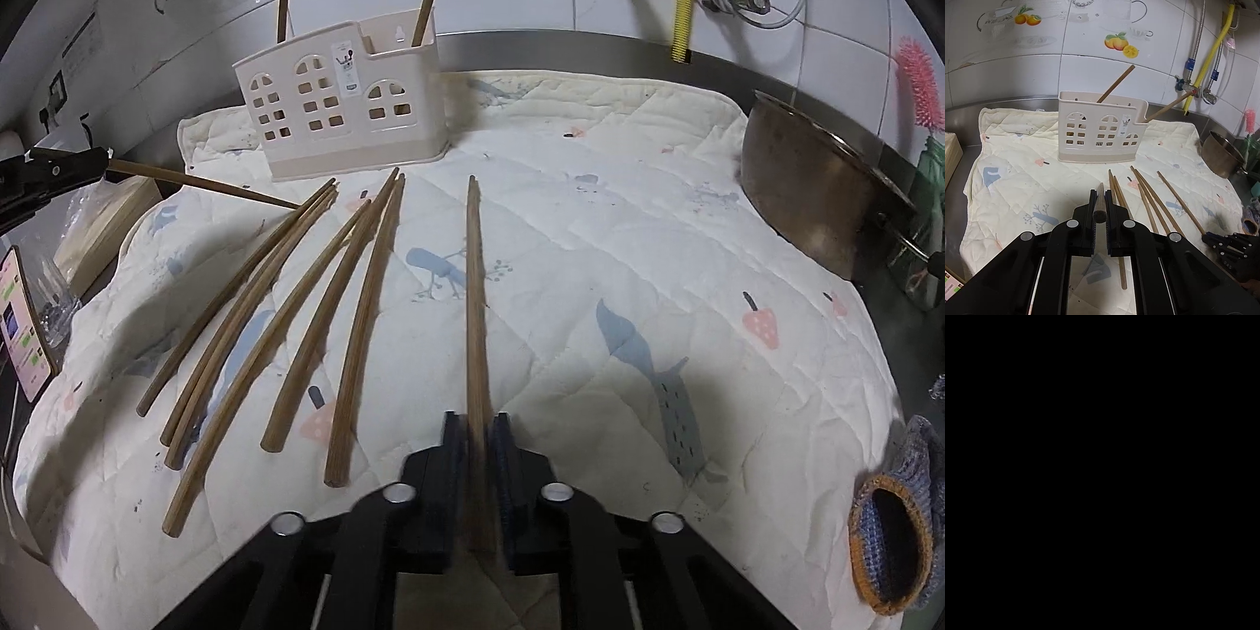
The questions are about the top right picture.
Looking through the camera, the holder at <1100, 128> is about 28.7 centimetres away.
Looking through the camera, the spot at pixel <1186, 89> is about 38.7 centimetres away.
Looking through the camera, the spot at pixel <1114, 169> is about 33.6 centimetres away.
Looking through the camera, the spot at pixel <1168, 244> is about 5.7 centimetres away.
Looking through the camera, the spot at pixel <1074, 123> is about 26.9 centimetres away.
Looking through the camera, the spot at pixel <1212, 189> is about 33.4 centimetres away.
